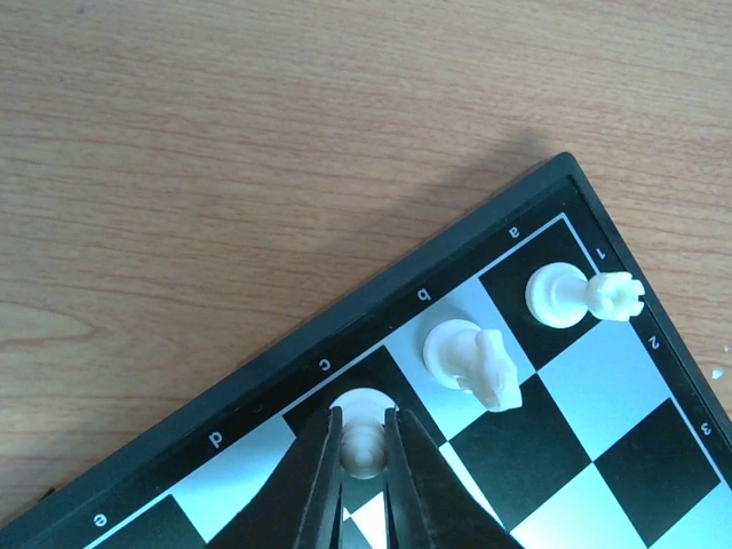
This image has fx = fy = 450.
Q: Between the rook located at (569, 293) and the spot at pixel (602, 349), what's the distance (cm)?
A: About 2.8 centimetres
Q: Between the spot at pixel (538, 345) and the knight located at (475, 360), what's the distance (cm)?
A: About 3.5 centimetres
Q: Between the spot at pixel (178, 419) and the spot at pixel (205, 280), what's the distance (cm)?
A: About 3.8 centimetres
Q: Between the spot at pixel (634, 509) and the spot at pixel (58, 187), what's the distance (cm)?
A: About 18.6 centimetres
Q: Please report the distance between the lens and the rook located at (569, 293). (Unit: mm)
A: About 114 millimetres
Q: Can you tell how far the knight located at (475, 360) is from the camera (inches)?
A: About 3.9 inches
